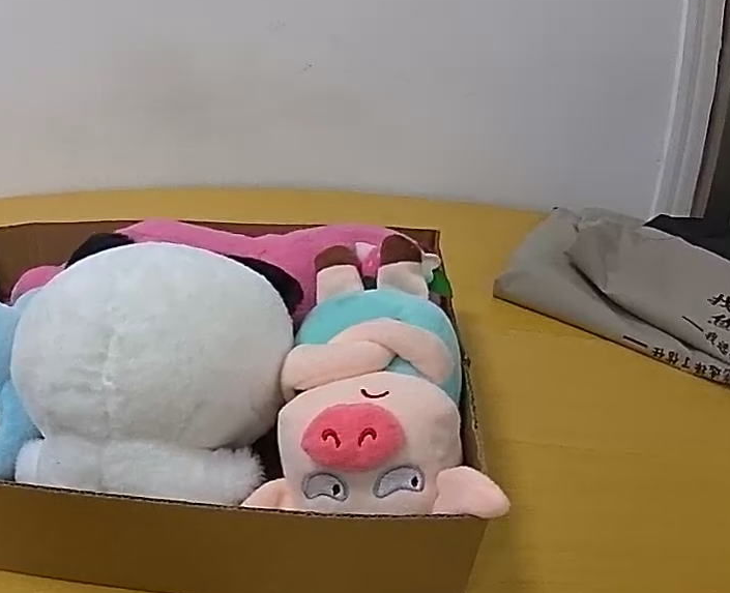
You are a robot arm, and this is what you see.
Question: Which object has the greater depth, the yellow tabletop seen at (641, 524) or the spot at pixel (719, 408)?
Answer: spot at pixel (719, 408)

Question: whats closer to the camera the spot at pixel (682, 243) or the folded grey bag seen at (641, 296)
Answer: folded grey bag seen at (641, 296)

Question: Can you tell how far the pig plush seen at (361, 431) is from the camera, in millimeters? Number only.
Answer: 285

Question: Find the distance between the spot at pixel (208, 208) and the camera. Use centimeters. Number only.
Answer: 87.7

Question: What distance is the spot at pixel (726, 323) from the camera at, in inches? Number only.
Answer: 24.4

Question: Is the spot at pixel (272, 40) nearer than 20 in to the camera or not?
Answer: No.

